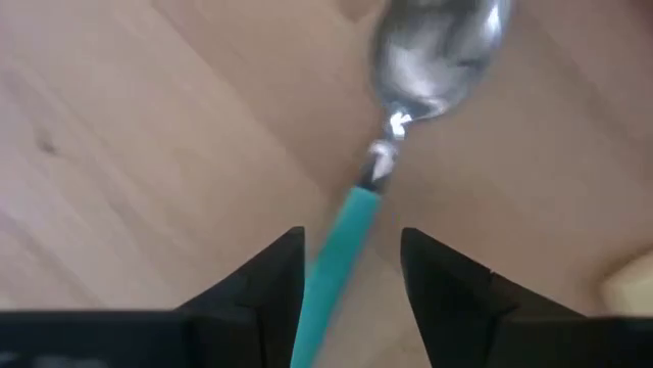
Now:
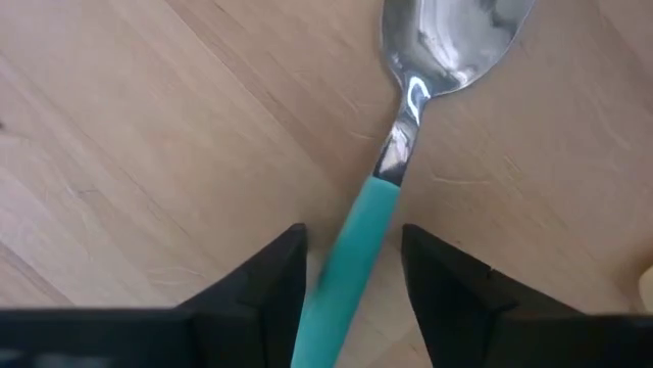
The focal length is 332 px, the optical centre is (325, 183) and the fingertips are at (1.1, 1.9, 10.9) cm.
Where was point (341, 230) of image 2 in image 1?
[330, 233]
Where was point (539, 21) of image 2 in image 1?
[505, 59]
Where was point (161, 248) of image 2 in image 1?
[178, 254]
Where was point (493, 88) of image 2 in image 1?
[468, 114]
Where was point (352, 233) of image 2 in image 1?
[338, 235]
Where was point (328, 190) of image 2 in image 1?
[318, 198]
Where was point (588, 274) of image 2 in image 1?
[558, 278]
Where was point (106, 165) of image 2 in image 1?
[134, 181]
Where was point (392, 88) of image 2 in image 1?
[377, 113]
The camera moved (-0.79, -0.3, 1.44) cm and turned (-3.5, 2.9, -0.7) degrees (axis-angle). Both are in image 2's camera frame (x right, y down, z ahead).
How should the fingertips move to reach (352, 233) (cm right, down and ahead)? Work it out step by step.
Same point in image 1: (338, 235)
Lens distortion: small
Without the rotation = (338, 235) rotated by (3.5, -2.9, 0.7) degrees = (321, 214)
Shift in x = 321 - 352 = -31 px
Pixels from centre = 321 - 325 = -4 px
Depth = (focal length · move right - pixels from centre · move ahead) / shift = (332 · (-0.79) - (-4) · 1.44) / (-31) = (-262.28 - (-5.76)) / (-31) = -256.52 / (-31) = 8.3 cm
Right of the camera = (x - centre x) · depth / focal length = (352 - 325) · 8.3 / 332 = 0.7 cm
Down from the camera = (y - centre y) · depth / focal length = (233 - 183) · 8.3 / 332 = 1.3 cm
Offset = (right, down, depth) - fingertips = (0.7, 1.3, 8.3) - (1.1, 1.9, 10.9) = (-0.4, -0.6, -2.6) cm
Would the fingertips close on that exact spot? maybe
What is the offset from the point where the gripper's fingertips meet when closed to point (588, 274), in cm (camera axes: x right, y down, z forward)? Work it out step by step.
Same point in image 1: (558, 278)
Lens distortion: small
Without the rotation = (558, 278) rotated by (3.5, -2.9, 0.7) degrees = (529, 256)
Shift in x = 529 - 588 = -59 px
Pixels from centre = 529 - 325 = 204 px
Depth = (focal length · move right - pixels from centre · move ahead) / shift = (332 · (-0.79) - 204 · 1.44) / (-59) = (-262.28 - 293.76) / (-59) = -556.04 / (-59) = 9.4 cm
Right of the camera = (x - centre x) · depth / focal length = (588 - 325) · 9.4 / 332 = 7.4 cm
Down from the camera = (y - centre y) · depth / focal length = (274 - 183) · 9.4 / 332 = 2.6 cm
Offset = (right, down, depth) - fingertips = (7.4, 2.6, 9.4) - (1.1, 1.9, 10.9) = (6.3, 0.7, -1.5) cm
Would the fingertips close on that exact spot? no
